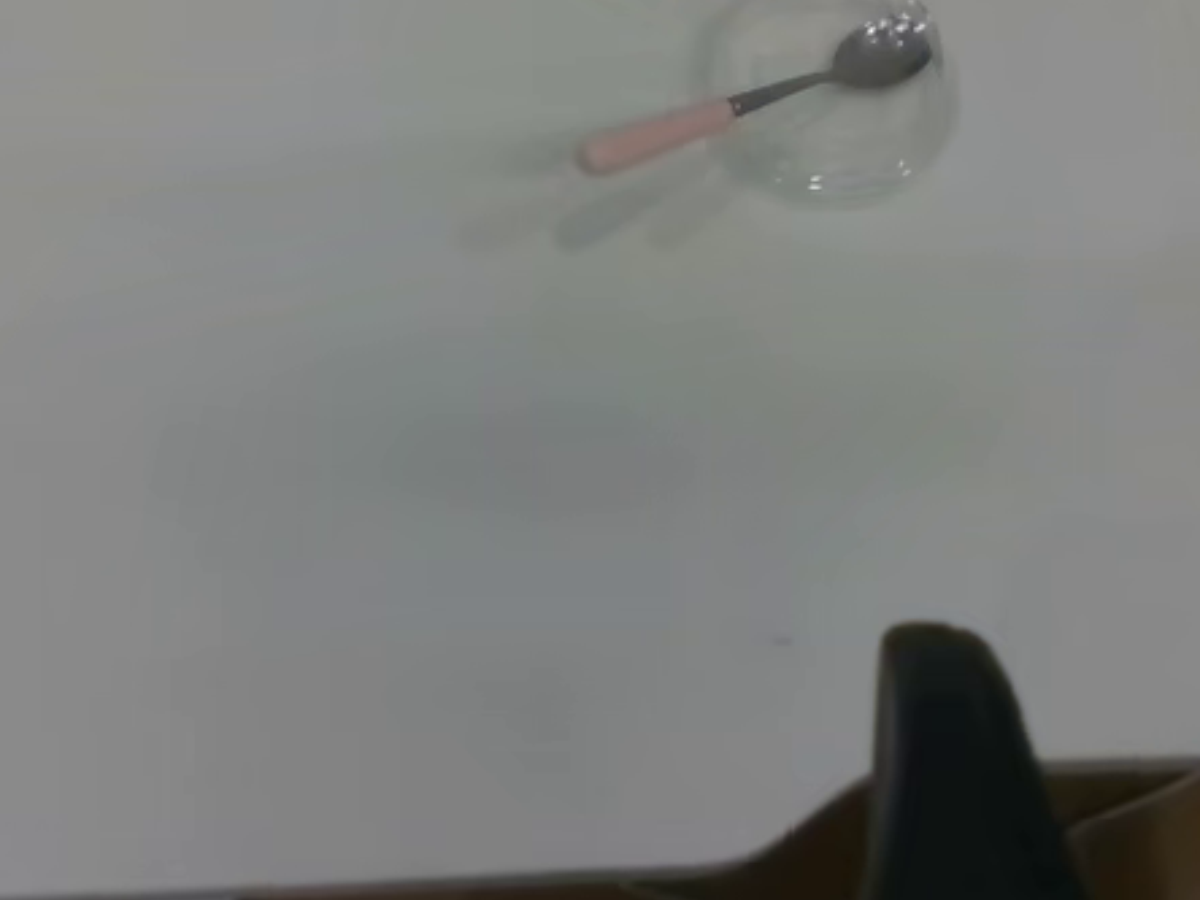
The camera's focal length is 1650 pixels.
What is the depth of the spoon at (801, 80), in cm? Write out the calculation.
True size ≈ 13.0 cm
Edges: (575, 156), (929, 38)
Size in pixels = √((929 − 575)² + (156 − 38)²) = 373 px
Depth = focal length × true size / size in pixels = 1650 × 13.0 / 373 = 57.5 cm
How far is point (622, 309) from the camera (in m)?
0.515
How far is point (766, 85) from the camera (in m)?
0.553
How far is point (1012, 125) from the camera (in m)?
0.553
